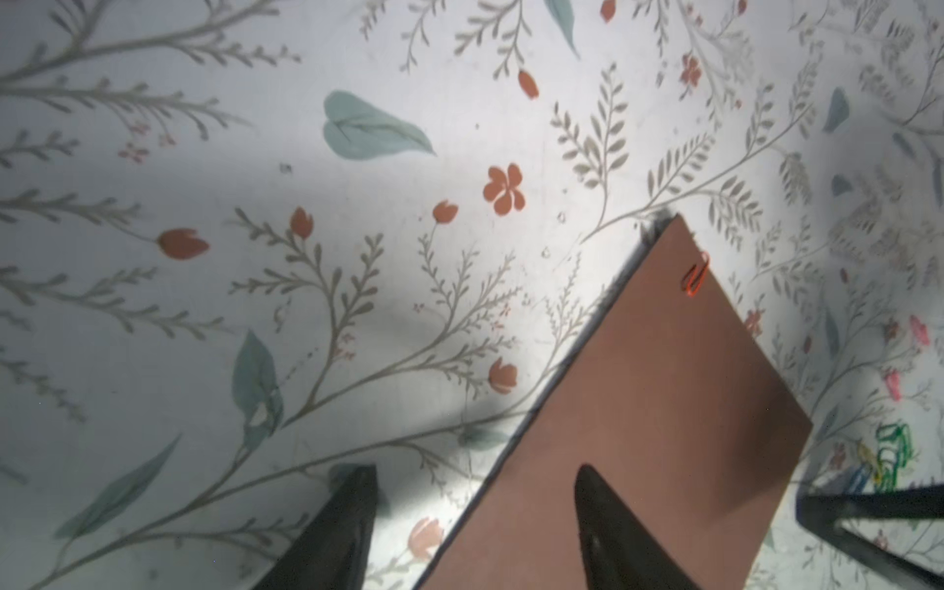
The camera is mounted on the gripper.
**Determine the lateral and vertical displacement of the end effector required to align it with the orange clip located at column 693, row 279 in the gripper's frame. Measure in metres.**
Right: 0.10 m and up: 0.03 m

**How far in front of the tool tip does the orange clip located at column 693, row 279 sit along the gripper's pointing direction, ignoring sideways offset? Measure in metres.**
0.07 m

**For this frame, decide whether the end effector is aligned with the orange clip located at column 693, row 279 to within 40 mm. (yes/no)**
No

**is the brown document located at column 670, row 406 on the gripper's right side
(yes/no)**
Yes

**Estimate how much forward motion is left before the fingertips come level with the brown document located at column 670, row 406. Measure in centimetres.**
5 cm

